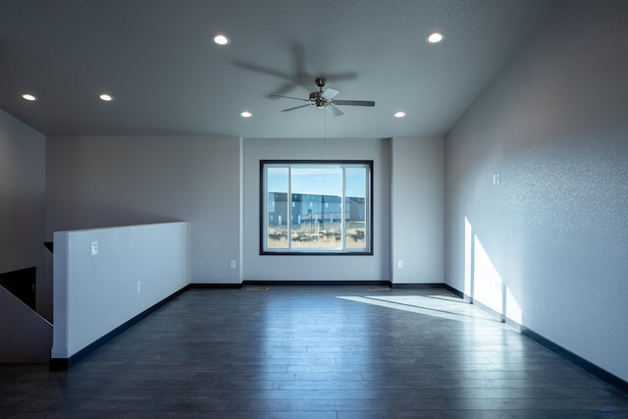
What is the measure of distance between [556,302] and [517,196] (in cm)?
119

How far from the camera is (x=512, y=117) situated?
3740mm

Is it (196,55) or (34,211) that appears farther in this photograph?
(34,211)

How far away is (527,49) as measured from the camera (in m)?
3.45

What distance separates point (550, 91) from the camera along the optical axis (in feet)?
10.3

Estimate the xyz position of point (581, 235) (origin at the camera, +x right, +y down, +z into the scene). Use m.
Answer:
(2.26, 0.22, 2.77)

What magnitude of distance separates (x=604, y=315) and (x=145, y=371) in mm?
3657

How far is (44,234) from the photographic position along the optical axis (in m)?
5.55

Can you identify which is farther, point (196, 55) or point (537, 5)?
point (196, 55)

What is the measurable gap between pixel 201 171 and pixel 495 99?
15.0 feet

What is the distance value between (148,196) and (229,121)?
1.99 m

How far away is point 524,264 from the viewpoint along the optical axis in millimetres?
3537

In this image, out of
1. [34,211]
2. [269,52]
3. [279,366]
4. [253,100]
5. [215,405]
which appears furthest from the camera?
[34,211]

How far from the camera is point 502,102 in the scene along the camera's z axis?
12.9ft

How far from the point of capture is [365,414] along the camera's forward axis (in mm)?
2088

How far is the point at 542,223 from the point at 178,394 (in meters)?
3.58

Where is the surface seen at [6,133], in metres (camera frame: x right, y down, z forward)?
(-4.61, -1.13, 4.89)

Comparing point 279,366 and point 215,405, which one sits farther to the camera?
point 279,366

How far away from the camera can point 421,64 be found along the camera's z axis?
3736mm

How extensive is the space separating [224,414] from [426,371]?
1595 mm

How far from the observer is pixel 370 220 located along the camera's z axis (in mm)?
5930

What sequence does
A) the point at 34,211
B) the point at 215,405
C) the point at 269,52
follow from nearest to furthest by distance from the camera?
the point at 215,405 → the point at 269,52 → the point at 34,211

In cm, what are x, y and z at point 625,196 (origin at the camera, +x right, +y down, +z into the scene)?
(227, -9, 238)
